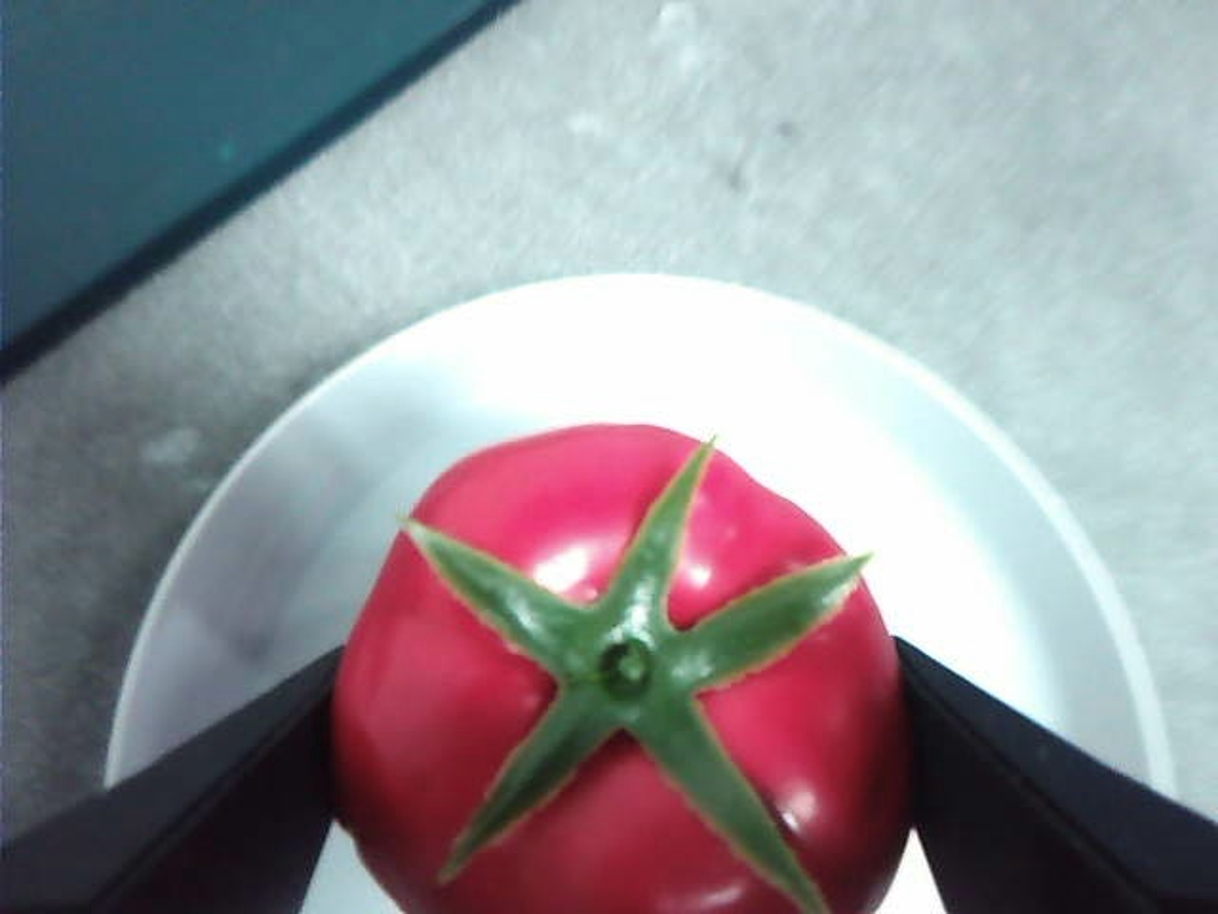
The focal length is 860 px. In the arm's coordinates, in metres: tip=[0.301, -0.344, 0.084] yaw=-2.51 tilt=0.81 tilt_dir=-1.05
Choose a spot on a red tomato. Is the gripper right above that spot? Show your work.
Red tomato: pixel (438, 699)
Going straight down, the gripper lands at: (630, 666)
Gap right in the image ≈ -0.023 m
Gap up in the image ≈ -0.011 m
Image right, in the arm's axes = (cos(yaw), sin(yaw)) = (cos(-2.51), sin(-2.51)) = (-0.807, -0.590)
Image up, in the arm's axes = (-sin(yaw), cos(yaw)) = (0.590, -0.807)
Move = gap right * image right + gap up * image up = -0.023 * (-0.807, -0.590) + (-0.011) * (0.590, -0.807) = (0.012, 0.022) m
Goal = tip + move = (0.301, -0.344) + (0.012, 0.022) = (0.313, -0.322) m
Distance to move = sqrt(0.012^2 + 0.022^2) = 0.025 m
Lined up (within 0.02 m)? 0.025 >= 0.02, so no
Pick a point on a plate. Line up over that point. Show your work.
Plate: pixel (986, 576)
Going straight down, the gripper lands at: (630, 666)
Gap right in the image ≈ 0.083 m
Gap up in the image ≈ 0.031 m
Image right, in the arm's axes = (cos(yaw), sin(yaw)) = (cos(-2.51), sin(-2.51)) = (-0.807, -0.590)
Image up, in the arm's axes = (-sin(yaw), cos(yaw)) = (0.590, -0.807)
Move = gap right * image right + gap up * image up = 0.083 * (-0.807, -0.590) + 0.031 * (0.590, -0.807) = (-0.049, -0.074) m
Goal = tip + move = (0.301, -0.344) + (-0.049, -0.074) = (0.252, -0.418) m
Distance to move = sqrt((-0.049)^2 + (-0.074)^2) = 0.089 m
Lined up before the move (within 0.02 m)? 0.089 >= 0.02, so no
